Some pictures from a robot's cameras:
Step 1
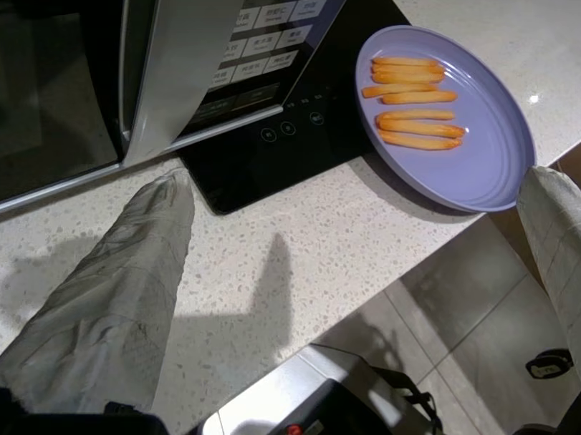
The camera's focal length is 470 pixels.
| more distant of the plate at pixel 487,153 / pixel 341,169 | the plate at pixel 487,153 |
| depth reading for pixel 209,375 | 266 millimeters |
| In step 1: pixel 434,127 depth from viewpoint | 407 millimeters |
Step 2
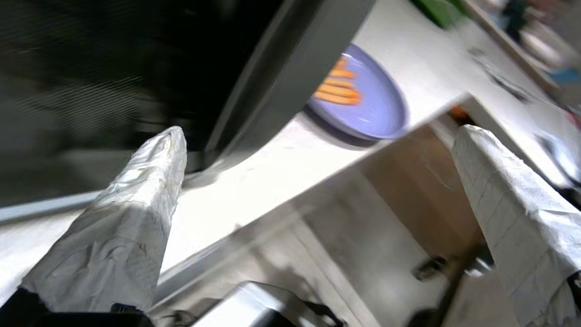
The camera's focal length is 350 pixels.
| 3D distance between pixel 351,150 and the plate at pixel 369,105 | 101 millimeters |
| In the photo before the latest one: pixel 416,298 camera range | 1334 millimeters |
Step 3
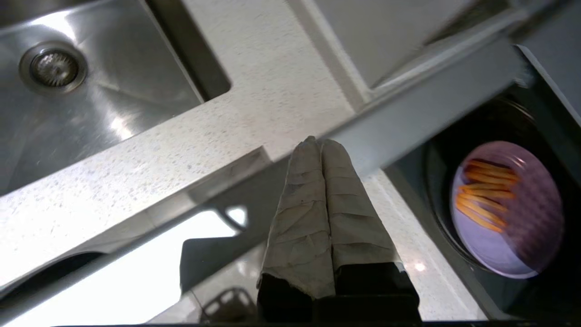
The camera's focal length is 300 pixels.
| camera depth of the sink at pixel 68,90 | 620 millimeters |
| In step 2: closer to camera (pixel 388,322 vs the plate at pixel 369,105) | the plate at pixel 369,105 |
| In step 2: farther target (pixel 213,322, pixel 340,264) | pixel 340,264 |
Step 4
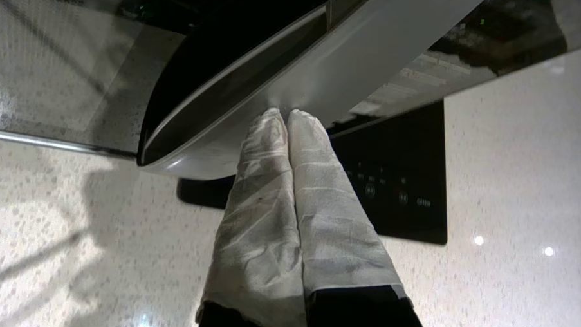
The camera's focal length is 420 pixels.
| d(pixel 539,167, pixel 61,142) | 626 millimeters |
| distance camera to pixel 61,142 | 281 millimeters |
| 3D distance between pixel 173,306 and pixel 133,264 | 43 millimeters |
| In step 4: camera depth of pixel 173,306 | 306 millimeters |
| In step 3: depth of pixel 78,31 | 643 millimeters |
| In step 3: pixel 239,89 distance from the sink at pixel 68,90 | 422 millimeters |
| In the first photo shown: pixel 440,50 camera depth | 457 millimeters |
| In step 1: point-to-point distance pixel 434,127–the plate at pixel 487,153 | 68 millimeters |
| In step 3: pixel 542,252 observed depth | 429 millimeters |
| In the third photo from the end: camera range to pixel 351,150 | 427 millimeters |
